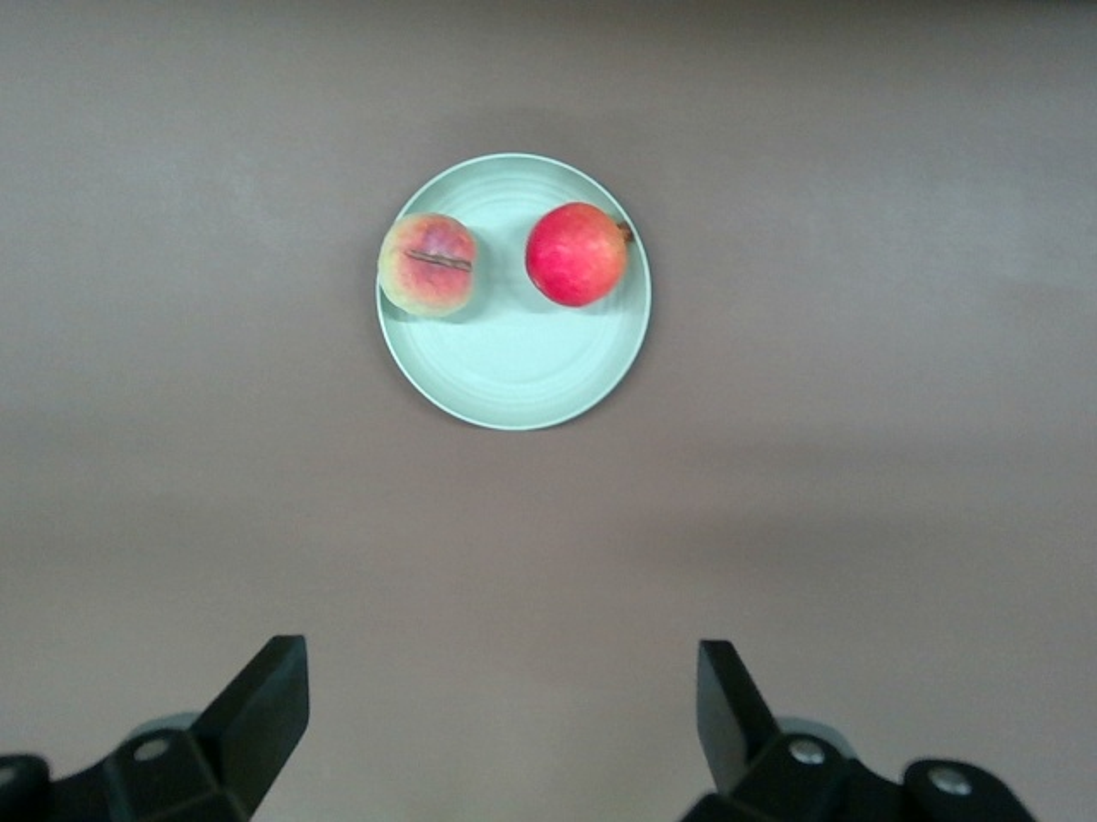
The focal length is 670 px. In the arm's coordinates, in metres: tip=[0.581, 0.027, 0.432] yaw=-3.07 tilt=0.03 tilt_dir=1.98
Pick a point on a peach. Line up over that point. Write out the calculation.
Peach: pixel (429, 252)
Going straight down, the gripper lands at: (530, 411)
Offset right in the image ≈ -0.074 m
Offset up in the image ≈ 0.132 m
Image right, in the arm's axes = (cos(yaw), sin(yaw)) = (cos(-3.07), sin(-3.07)) = (-0.997, -0.072)
Image up, in the arm's axes = (-sin(yaw), cos(yaw)) = (0.072, -0.997)
Move = offset right × image right + offset up × image up = -0.074 × (-0.997, -0.072) + 0.132 × (0.072, -0.997) = (0.083, -0.126) m
New position = tip + move = (0.581, 0.027) + (0.083, -0.126) = (0.664, -0.099) m
Distance to move = √(0.083² + (-0.126)²) = 0.151 m
Lined up before moving (within 0.02 m)? 0.151 ≥ 0.02, so no
